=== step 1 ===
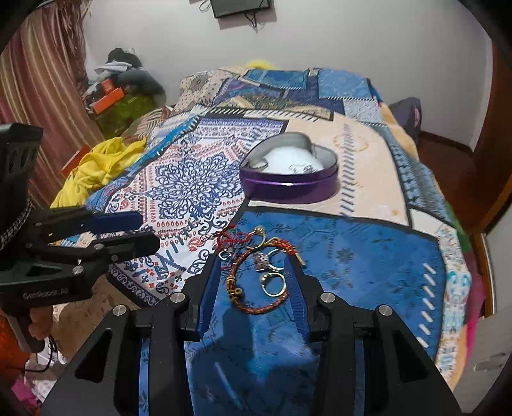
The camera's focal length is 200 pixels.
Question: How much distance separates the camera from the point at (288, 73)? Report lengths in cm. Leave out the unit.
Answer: 69

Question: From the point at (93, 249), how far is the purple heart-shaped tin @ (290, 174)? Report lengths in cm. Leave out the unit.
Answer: 17

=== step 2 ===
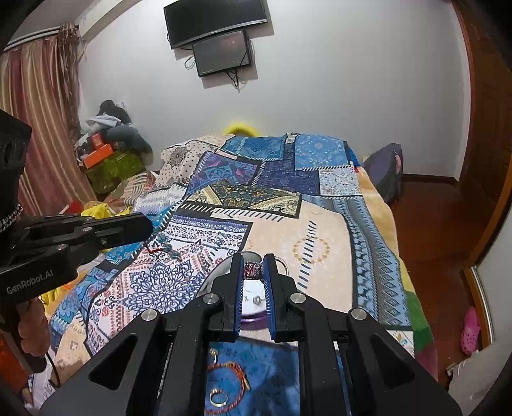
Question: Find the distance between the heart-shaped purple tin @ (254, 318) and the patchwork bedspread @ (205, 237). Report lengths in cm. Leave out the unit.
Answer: 19

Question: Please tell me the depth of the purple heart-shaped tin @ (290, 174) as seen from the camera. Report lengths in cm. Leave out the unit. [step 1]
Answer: 17

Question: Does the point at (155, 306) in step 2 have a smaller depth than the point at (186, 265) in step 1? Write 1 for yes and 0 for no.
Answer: 0

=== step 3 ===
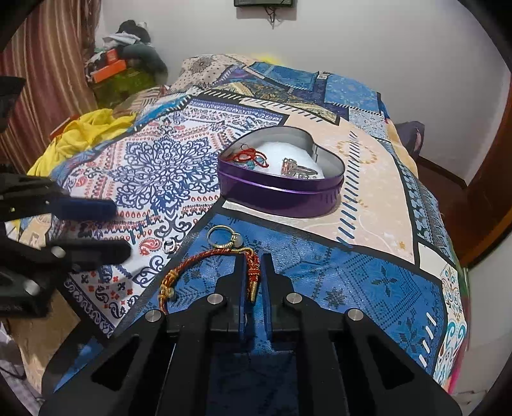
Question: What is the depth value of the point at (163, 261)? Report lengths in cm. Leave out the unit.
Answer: 13

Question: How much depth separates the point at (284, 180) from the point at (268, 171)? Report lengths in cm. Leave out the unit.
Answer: 3

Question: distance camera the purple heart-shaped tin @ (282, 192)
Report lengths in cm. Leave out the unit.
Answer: 14

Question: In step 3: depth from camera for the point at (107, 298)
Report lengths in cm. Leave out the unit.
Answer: 10

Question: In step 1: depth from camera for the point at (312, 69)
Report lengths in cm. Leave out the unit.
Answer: 66

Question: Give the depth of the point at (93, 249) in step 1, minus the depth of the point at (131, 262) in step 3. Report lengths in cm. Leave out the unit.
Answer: -3

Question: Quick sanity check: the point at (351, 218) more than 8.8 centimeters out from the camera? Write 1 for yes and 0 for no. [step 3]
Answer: 1

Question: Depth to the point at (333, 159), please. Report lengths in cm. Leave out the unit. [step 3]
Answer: 15

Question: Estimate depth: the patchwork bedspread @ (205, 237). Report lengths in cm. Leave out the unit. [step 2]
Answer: 34

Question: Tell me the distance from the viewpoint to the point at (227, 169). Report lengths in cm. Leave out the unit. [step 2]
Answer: 65

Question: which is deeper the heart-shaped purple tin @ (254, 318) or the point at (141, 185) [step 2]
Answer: point at (141, 185)

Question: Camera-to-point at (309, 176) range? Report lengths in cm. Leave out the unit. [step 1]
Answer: 17

